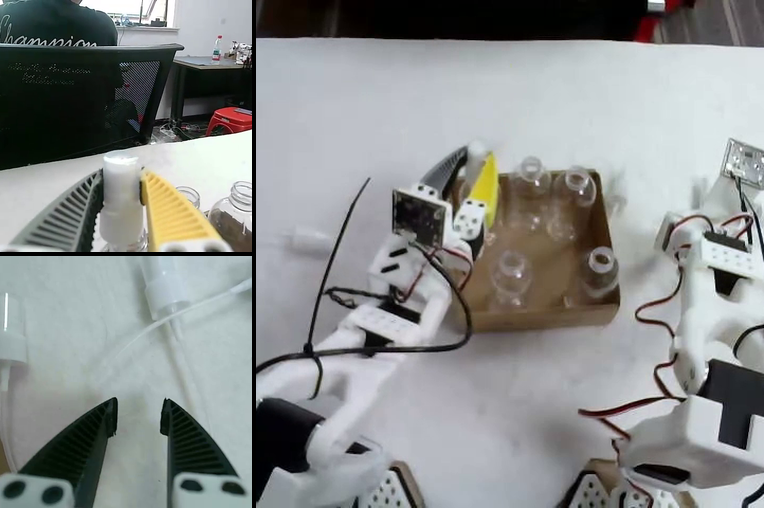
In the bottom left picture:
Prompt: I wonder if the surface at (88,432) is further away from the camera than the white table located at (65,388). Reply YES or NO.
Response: NO.

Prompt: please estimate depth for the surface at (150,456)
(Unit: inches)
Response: 5.8 in.

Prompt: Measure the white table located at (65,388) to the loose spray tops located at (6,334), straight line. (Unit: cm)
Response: 4.7 cm.

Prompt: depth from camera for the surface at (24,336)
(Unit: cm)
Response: 15.2 cm.

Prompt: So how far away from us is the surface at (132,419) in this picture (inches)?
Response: 5.9 in.

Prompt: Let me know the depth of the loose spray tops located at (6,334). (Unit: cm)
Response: 14.2 cm.

